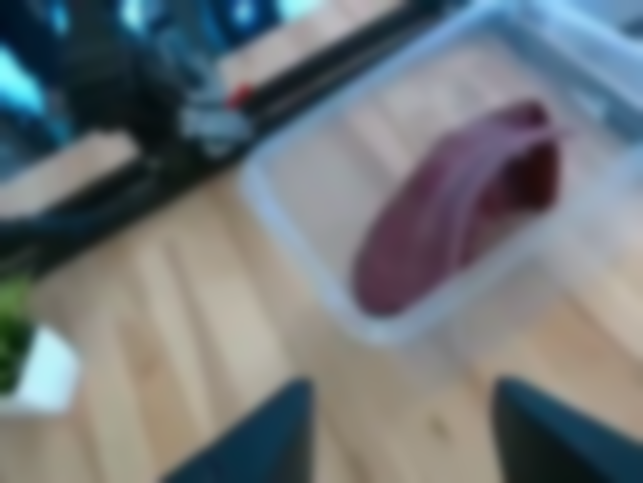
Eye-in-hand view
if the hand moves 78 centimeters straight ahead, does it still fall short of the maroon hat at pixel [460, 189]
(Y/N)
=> N
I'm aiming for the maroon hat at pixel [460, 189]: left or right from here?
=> Going by the photo, right.
